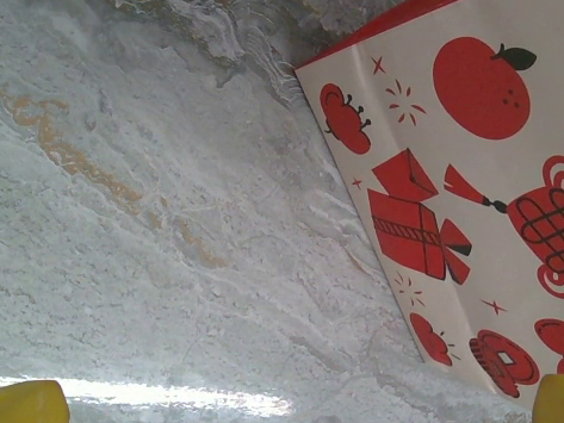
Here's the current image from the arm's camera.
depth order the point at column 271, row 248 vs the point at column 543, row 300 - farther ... The point at column 271, row 248.
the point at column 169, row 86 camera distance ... 22 cm.
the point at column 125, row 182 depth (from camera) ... 21 cm.
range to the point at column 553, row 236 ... 17 cm.
